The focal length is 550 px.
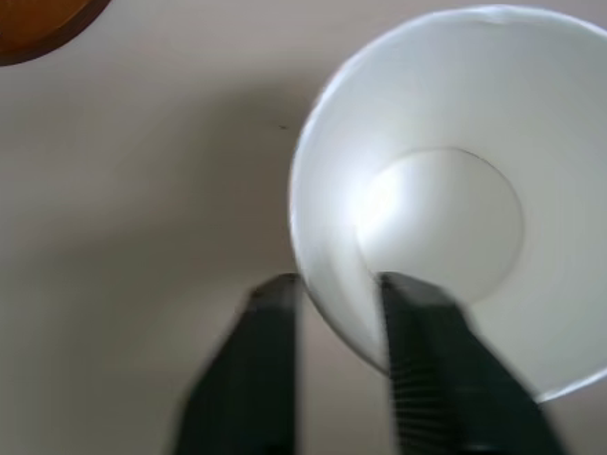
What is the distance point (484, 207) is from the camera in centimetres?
16.1

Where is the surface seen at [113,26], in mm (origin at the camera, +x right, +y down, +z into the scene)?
(-77, -81, 219)

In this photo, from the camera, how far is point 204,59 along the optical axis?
0.214m

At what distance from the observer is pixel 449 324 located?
7.7cm

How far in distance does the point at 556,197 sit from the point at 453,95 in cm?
3.8

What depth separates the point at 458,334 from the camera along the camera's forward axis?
75mm

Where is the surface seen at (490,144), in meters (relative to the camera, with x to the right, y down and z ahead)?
(0.050, -0.022, 0.149)

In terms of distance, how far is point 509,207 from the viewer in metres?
0.159

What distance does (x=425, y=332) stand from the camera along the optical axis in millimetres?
76

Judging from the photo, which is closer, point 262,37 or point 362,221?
point 362,221

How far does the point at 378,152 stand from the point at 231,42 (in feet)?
0.314

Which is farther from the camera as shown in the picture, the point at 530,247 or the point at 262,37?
the point at 262,37

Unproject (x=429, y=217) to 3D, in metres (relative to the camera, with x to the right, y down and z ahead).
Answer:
(0.037, -0.003, 0.162)

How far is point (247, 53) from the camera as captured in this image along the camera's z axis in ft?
0.700

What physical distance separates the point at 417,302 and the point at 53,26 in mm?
195

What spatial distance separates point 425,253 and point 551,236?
3.4cm

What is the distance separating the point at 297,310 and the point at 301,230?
21 mm

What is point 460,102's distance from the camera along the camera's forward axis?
5.28 inches

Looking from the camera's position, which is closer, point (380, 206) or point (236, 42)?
point (380, 206)

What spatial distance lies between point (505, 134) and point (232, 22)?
4.83 inches

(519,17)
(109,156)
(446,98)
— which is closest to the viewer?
(519,17)

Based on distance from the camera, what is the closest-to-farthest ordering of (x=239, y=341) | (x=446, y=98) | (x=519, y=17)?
(x=239, y=341)
(x=519, y=17)
(x=446, y=98)

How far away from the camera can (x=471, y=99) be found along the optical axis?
132 millimetres
